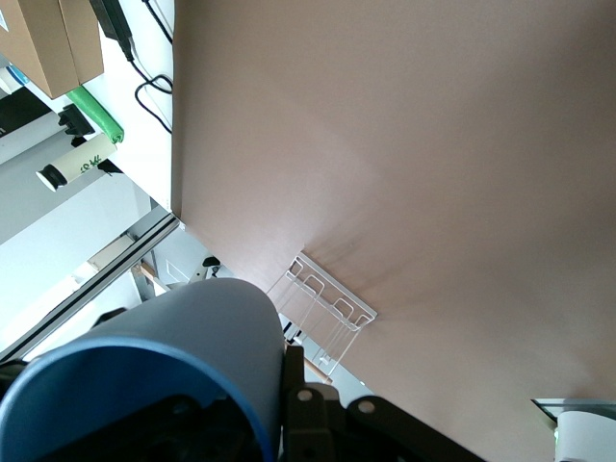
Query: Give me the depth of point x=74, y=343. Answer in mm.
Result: approximately 106 mm
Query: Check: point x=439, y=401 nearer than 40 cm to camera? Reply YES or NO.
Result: NO
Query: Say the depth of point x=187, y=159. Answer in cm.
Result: approximately 90.1 cm
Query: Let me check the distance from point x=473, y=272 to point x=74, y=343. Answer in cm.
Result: approximately 57.3 cm
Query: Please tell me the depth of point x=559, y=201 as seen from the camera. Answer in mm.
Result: approximately 421 mm
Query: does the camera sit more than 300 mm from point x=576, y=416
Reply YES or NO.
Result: YES
